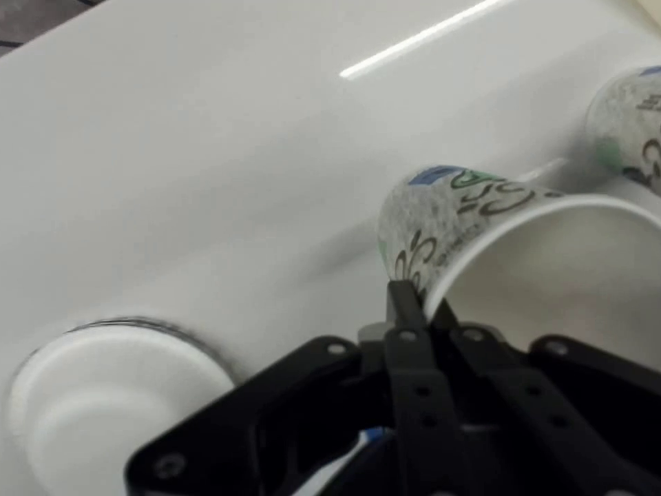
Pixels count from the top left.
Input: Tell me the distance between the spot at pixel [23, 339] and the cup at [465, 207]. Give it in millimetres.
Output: Roughly 285 millimetres.
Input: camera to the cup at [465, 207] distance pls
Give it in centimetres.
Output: Maybe 16.5 centimetres.
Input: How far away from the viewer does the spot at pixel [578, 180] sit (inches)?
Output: Depth: 12.7 inches.
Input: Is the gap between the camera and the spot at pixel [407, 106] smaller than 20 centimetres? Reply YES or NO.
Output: NO
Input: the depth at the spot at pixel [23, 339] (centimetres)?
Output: It's about 31.1 centimetres away.
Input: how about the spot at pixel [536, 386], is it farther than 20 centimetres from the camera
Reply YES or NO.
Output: NO
